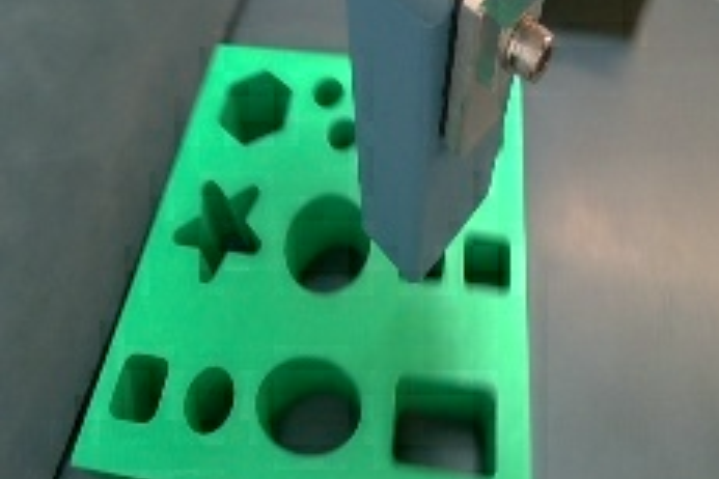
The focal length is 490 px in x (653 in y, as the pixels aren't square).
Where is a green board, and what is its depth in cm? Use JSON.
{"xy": [266, 356], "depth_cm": 26.8}
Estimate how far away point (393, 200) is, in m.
0.168
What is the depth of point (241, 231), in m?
0.337
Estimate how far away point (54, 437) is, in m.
0.290
